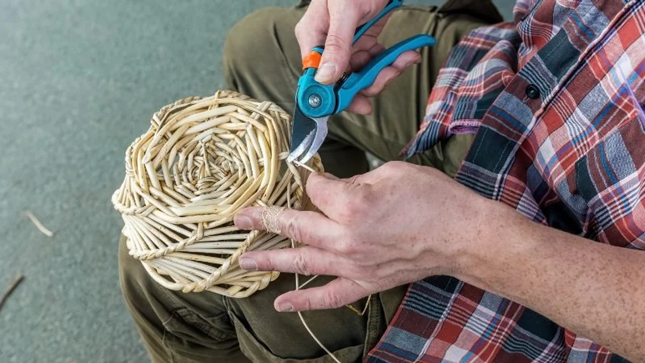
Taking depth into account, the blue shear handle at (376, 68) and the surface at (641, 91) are 20.6 cm apart.
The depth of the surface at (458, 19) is 86.6 cm.
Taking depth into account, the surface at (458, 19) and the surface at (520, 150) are 21.8 cm apart.
